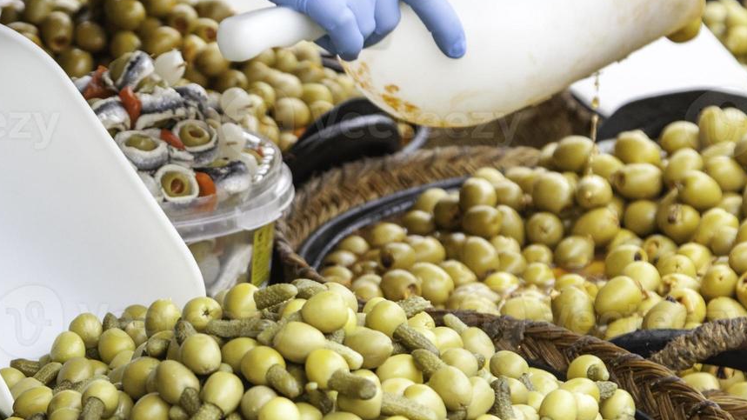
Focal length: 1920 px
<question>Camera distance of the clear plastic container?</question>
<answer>114.0 centimeters.</answer>
